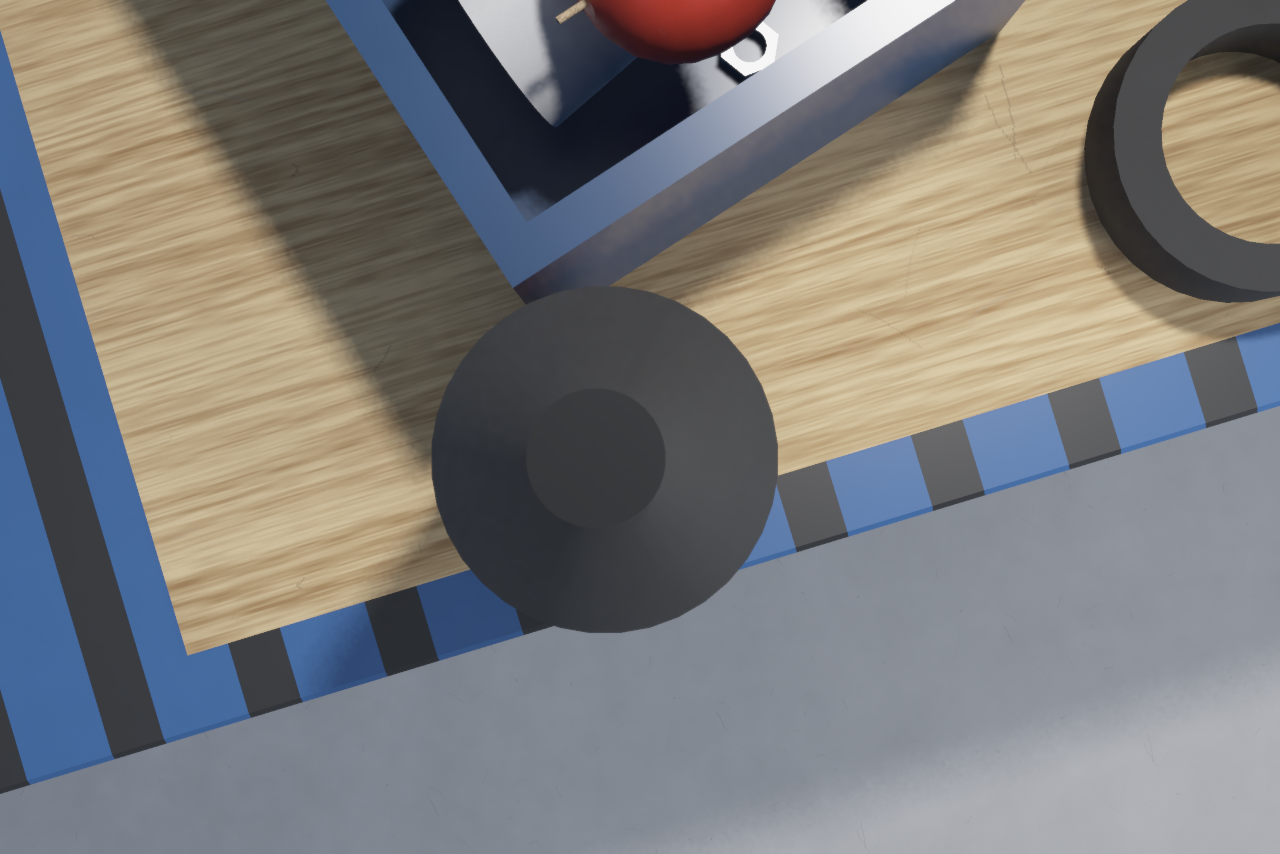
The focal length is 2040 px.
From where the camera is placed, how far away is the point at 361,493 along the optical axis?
0.75 metres

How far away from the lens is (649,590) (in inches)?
19.58

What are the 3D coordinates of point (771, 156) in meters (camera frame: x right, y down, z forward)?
(0.043, -0.089, 0.673)

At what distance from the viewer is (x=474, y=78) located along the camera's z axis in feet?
2.46

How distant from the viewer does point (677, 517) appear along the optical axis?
47.6 cm

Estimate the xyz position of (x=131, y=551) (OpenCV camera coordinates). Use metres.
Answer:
(-0.187, 0.046, 0.750)

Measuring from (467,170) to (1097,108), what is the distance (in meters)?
0.27

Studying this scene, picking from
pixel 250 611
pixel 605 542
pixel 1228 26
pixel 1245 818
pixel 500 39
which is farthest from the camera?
pixel 1245 818

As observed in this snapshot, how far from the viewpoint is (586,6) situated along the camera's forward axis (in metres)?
0.61

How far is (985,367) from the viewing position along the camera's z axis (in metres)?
0.75

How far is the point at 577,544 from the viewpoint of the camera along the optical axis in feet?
1.55

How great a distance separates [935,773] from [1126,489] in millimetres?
266

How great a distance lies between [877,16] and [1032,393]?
0.694ft

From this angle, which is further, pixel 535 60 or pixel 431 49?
pixel 431 49

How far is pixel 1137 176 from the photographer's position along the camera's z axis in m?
0.70

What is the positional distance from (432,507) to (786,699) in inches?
34.69

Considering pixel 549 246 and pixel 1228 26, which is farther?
pixel 1228 26
